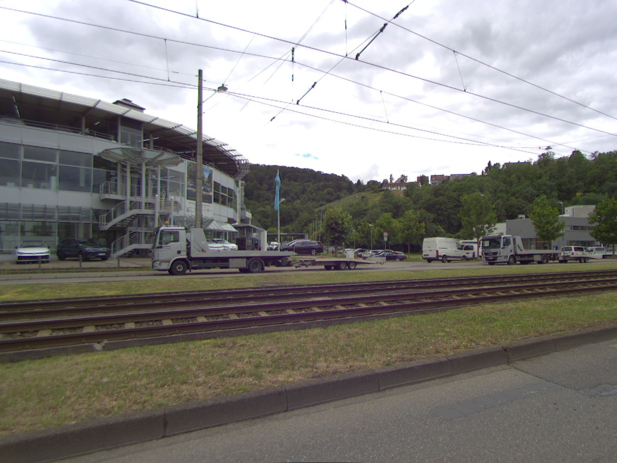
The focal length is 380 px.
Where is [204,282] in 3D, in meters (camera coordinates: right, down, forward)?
(-3.45, 1.64, 12.74)

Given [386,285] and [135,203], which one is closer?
[386,285]

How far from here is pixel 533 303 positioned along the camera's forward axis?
805 centimetres

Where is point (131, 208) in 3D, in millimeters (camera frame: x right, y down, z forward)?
(-14112, -1786, 30775)

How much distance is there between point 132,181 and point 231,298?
30.1 m

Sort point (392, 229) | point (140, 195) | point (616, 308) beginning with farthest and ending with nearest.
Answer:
point (392, 229)
point (140, 195)
point (616, 308)

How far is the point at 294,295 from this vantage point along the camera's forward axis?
10.0 metres

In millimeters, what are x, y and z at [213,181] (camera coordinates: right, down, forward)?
(-11902, -5983, 48068)

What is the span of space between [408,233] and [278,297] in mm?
38073

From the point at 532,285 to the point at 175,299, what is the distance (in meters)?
11.5

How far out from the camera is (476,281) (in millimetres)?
13935

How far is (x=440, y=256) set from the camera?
39.0m

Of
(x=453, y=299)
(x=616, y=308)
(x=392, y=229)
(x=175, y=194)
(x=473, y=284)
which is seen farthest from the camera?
(x=392, y=229)

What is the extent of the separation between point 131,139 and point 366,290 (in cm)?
3278

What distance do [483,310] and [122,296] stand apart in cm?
878

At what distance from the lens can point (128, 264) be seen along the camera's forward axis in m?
24.8

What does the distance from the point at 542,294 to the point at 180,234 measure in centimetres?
1712

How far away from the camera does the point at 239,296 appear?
997 centimetres

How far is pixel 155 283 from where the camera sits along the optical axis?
12.4 m

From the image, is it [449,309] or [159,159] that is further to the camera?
[159,159]

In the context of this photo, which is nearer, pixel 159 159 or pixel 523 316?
pixel 523 316

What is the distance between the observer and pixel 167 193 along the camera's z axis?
37745mm

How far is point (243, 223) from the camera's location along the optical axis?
3033 inches
